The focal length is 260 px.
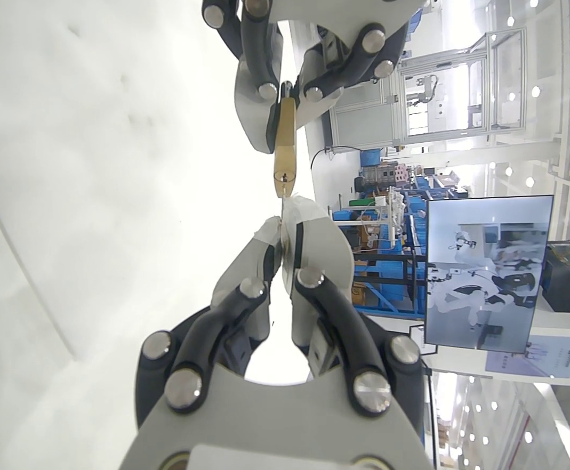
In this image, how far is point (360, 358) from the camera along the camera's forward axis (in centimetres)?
6.6

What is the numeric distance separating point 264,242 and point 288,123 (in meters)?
0.060

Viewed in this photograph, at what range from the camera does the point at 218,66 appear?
0.813 feet

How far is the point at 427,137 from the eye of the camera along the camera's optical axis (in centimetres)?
261.2

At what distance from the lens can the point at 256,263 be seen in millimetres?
95

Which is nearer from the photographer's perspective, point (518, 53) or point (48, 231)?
point (48, 231)

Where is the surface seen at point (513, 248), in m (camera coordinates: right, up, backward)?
(1.607, -0.091, -1.814)

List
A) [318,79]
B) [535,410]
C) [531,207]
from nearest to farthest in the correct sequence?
1. [318,79]
2. [531,207]
3. [535,410]

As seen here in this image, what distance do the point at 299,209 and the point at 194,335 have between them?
6.1 centimetres

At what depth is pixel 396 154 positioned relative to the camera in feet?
15.774

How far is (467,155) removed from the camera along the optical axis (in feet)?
14.440

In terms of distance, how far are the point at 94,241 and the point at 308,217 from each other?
0.144 metres

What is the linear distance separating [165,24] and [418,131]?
3.261m

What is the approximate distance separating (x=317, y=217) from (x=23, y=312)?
0.539ft

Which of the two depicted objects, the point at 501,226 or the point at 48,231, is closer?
the point at 48,231

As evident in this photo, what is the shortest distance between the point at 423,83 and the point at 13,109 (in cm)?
326.7

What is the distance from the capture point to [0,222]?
112mm

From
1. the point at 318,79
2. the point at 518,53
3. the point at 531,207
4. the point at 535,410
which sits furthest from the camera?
the point at 535,410

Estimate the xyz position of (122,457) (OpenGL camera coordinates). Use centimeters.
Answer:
(-12.1, -16.8, -18.1)

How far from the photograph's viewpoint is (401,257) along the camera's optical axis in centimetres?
228.6

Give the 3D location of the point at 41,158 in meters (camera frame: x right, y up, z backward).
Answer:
(-0.135, 0.042, -0.125)

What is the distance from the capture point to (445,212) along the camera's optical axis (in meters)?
1.894

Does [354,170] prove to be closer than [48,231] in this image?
No
